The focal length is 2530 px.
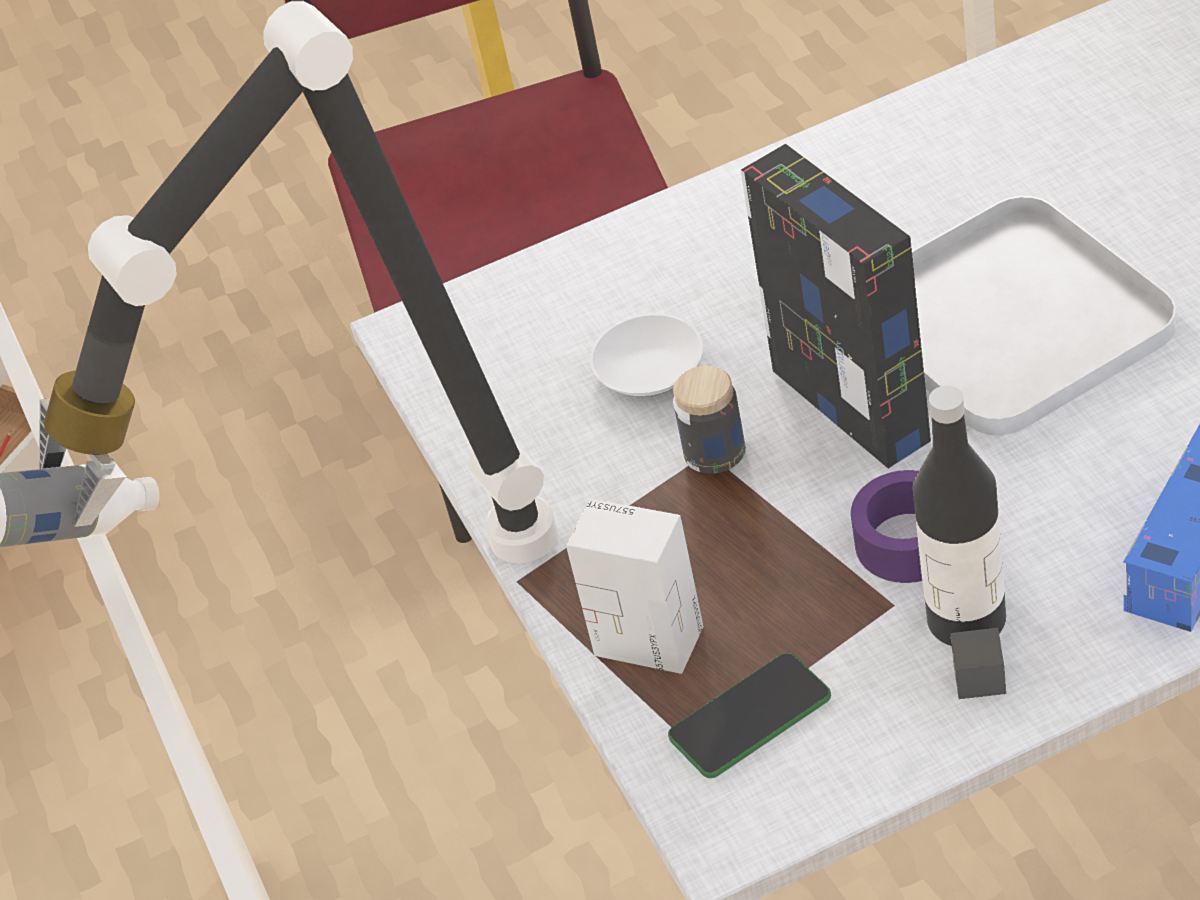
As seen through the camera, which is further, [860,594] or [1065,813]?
[1065,813]

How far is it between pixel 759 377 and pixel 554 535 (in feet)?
0.991

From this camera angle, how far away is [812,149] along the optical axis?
9.694 feet

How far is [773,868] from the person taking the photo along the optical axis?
226.8 centimetres

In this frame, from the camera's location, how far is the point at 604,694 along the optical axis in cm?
243.9

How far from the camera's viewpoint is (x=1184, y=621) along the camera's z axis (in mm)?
2368

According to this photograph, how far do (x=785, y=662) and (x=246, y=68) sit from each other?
100.04 inches

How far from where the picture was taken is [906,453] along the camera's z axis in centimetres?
258.6

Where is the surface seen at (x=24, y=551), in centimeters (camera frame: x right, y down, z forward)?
(-88.0, 15.5, 386.3)

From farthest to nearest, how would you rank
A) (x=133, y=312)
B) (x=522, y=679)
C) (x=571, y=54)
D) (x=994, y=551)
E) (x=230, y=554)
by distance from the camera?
(x=571, y=54) → (x=230, y=554) → (x=522, y=679) → (x=994, y=551) → (x=133, y=312)

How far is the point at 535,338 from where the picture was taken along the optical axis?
9.208 ft

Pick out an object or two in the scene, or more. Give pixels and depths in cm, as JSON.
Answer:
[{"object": "phone", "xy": [749, 715], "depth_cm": 238.1}, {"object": "bottle", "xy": [55, 505], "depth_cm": 219.0}]

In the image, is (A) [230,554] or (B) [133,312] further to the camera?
(A) [230,554]

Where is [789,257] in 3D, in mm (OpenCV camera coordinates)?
(189, -192, 2518)

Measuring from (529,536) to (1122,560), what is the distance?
58.7 cm

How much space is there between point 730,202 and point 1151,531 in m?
0.746

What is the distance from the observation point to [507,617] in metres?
3.610

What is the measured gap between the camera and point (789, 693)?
2392 mm
